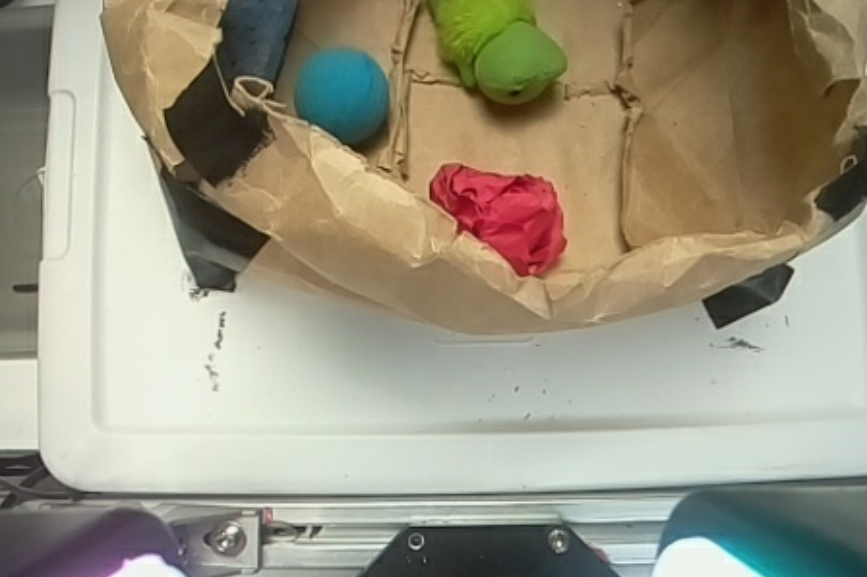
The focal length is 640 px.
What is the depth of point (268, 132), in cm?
17.1
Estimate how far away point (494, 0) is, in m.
0.271
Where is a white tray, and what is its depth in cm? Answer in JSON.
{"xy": [256, 392], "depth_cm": 28.7}
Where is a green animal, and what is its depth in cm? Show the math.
Pixel: (492, 39)
Edge pixels: (448, 61), (533, 8)
Apparent size = √((533 - 448)² + (61 - 8)²) = 100 px
Physical size ≈ 4.3 cm
Depth = focal length · physical size / apparent size = 640 · 4.3 / 100 = 27.5 cm
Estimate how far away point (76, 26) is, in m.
0.303
